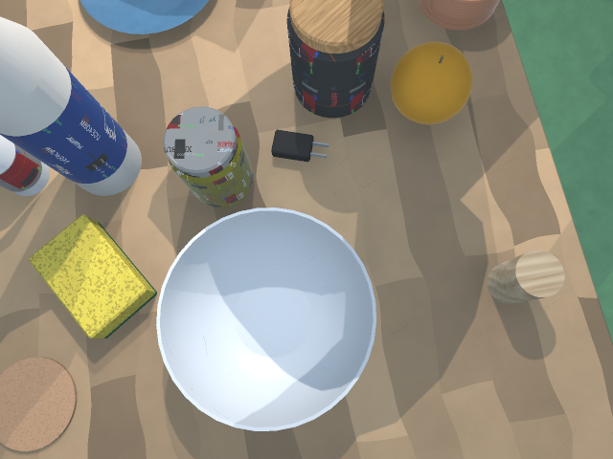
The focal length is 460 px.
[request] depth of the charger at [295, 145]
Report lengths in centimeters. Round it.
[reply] approximately 49 centimetres
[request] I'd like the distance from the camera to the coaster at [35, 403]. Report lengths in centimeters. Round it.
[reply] approximately 45 centimetres
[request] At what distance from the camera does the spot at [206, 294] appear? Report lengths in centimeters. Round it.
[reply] approximately 46 centimetres
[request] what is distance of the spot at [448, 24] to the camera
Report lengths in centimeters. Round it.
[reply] approximately 54 centimetres
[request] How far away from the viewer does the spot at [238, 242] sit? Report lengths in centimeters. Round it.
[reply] approximately 45 centimetres
